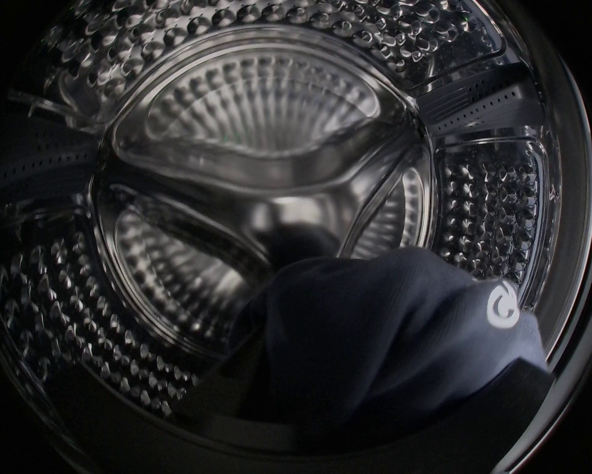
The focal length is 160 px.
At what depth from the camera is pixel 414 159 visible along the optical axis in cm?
19.1

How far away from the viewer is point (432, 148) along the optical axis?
0.18 metres

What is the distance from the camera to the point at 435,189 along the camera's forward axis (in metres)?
0.21

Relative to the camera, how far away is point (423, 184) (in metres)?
0.21

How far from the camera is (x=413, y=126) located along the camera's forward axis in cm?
17.5

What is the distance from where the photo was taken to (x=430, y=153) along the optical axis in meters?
0.19
